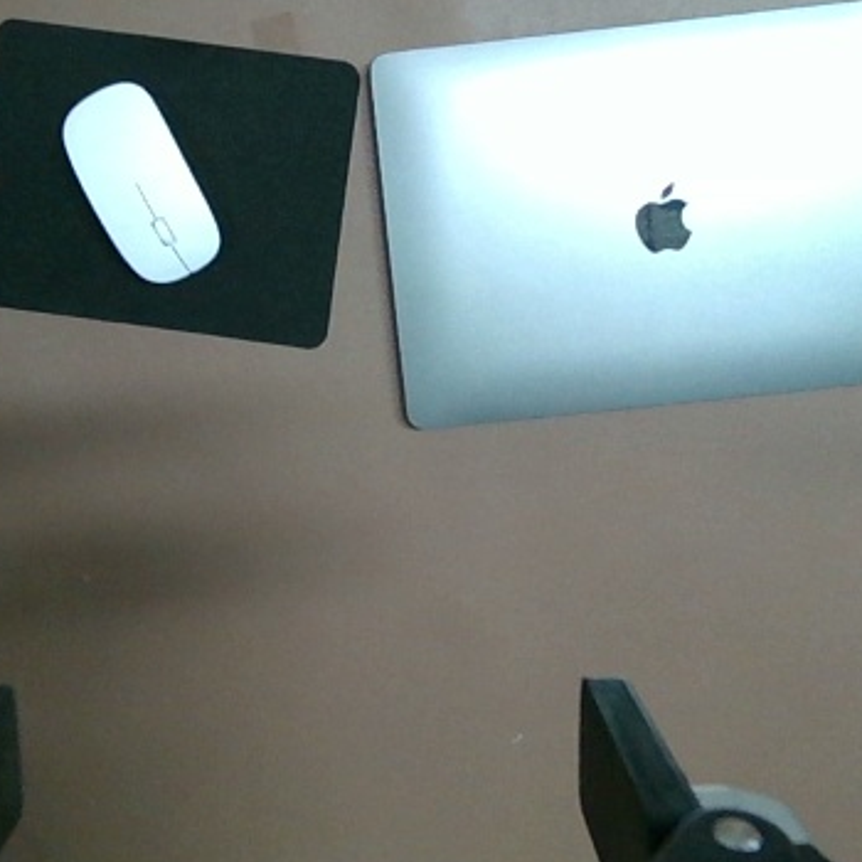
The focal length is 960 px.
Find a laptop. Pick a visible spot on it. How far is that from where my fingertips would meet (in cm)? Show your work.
Where the fingertips would meet: pixel (304, 704), depth ≈ 16.4 cm
Laptop: pixel (648, 215), depth ≈ 53.2 cm
Forward = object depth - fingertip depth = 53.2 - 16.4 = 36.8 cm
Right of the fingertips ≈ 16.9 cm
Down from the fingertips ≈ -13.3 cm
Straight-line distance = √(forward² + right² + down²) = √(36.8² + 16.9² + (-13.3)²) = 42.6 cm
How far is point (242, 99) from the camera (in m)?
0.533
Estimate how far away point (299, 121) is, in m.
0.534
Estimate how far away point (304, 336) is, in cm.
55.0
